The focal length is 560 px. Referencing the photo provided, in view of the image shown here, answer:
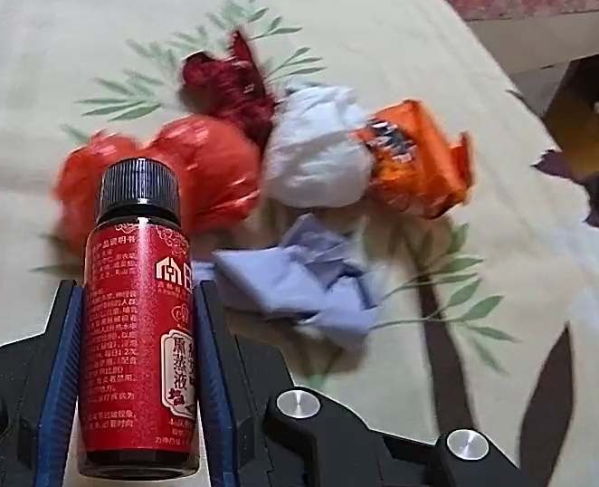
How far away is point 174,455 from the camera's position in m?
0.093

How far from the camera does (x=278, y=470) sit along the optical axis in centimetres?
7.3

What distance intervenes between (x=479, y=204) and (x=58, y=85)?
0.687ft

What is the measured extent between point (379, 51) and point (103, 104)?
0.180 metres

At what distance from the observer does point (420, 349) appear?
200 mm

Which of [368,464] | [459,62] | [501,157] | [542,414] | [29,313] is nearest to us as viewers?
[368,464]

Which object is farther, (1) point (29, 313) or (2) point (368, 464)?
(1) point (29, 313)

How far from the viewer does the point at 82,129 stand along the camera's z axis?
221 millimetres

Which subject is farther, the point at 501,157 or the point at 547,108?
the point at 547,108

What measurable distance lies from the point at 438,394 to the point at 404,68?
208 mm

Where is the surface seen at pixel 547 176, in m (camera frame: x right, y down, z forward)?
(0.147, -0.033, 0.302)

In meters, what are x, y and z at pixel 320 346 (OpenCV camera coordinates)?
(0.008, 0.035, 0.189)

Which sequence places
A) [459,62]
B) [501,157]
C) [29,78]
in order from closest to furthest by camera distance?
1. [29,78]
2. [501,157]
3. [459,62]

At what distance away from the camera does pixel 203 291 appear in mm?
110

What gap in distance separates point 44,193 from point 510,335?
0.636 feet

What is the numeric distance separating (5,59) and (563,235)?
0.300 meters

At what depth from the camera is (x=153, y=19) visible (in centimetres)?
29.3

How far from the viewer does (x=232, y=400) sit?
8.2 cm

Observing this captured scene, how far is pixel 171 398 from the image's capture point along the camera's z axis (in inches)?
3.82

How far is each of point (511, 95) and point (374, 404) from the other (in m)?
0.256

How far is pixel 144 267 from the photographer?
0.354 ft

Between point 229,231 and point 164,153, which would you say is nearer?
point 164,153

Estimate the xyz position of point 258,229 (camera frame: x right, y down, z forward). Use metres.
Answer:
(-0.016, -0.005, 0.214)
